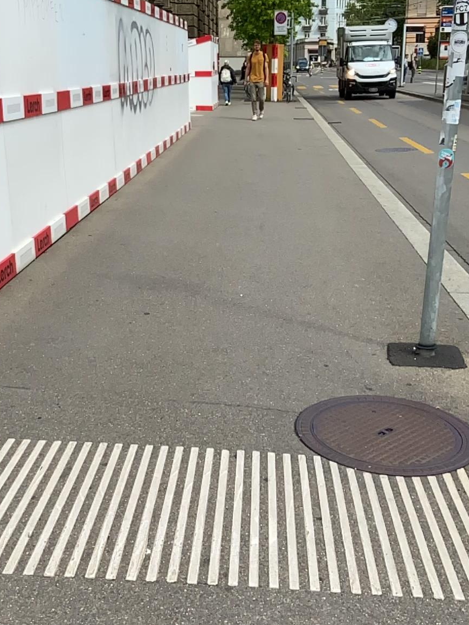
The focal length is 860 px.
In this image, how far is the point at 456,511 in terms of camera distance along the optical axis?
2.98 meters

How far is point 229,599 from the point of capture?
2.44 metres

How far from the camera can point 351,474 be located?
3229 millimetres

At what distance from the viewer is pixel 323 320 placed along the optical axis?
4874mm

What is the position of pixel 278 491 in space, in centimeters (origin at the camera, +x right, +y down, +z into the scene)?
(16, 64, 307)

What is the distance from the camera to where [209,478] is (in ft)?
10.3

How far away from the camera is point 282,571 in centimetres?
258

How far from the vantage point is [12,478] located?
308cm

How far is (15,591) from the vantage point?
244 cm

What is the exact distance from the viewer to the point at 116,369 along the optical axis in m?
4.14
